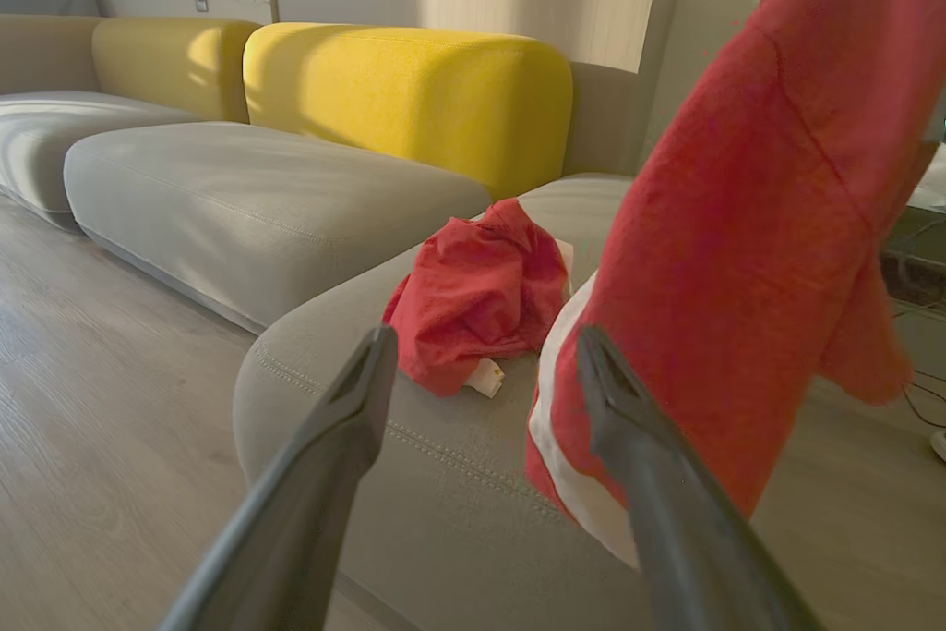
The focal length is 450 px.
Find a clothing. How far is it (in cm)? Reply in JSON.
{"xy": [474, 306], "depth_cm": 40.0}
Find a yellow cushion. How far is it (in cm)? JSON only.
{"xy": [446, 98], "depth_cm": 112.9}
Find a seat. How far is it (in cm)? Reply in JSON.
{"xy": [253, 212], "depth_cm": 83.5}
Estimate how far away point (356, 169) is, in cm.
101.3
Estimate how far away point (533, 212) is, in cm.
83.1
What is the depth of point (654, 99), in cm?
141.5
